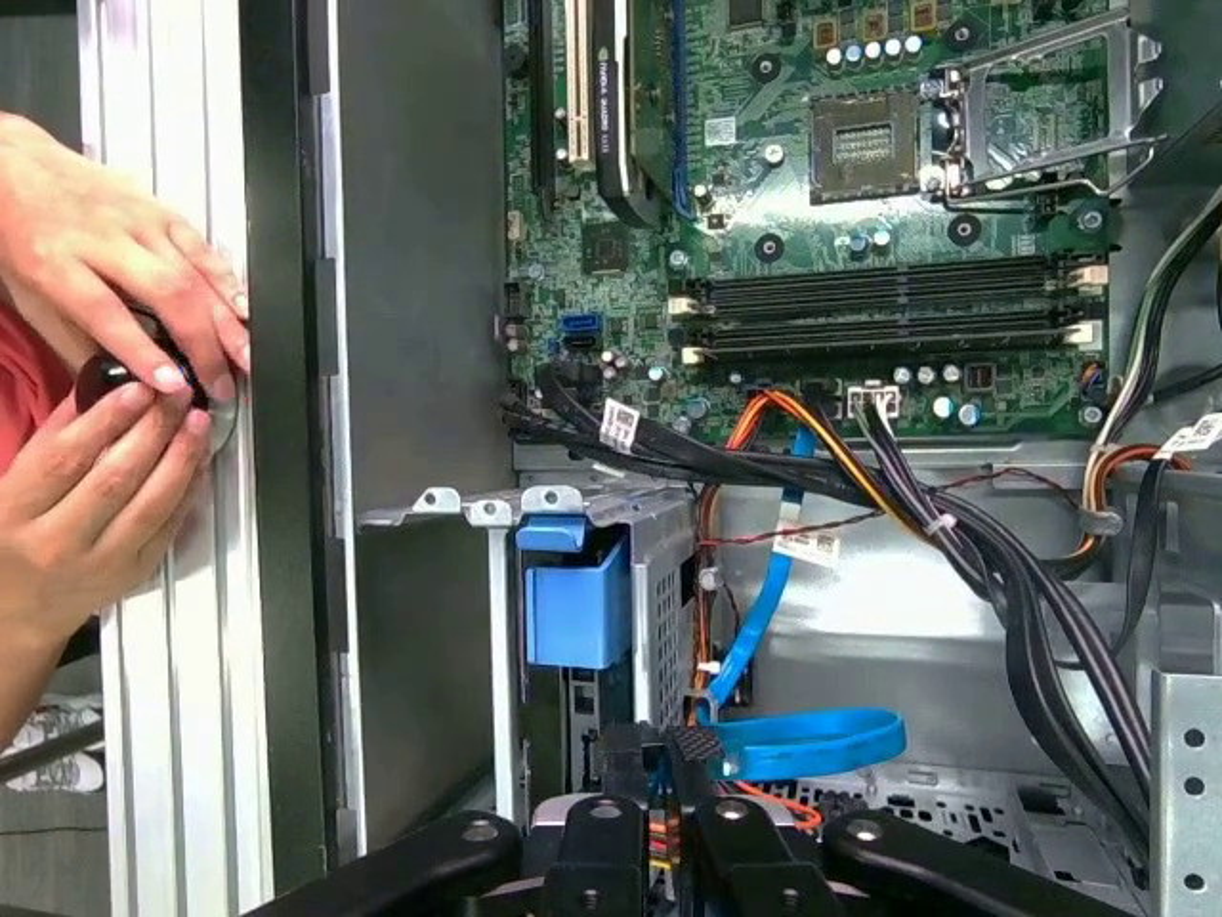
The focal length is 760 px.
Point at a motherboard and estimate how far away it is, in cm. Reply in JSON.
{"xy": [749, 209], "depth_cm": 32.0}
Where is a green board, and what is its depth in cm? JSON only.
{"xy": [575, 262], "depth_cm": 34.3}
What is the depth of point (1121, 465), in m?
0.26
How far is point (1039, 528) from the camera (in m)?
0.30
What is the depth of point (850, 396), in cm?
28.8
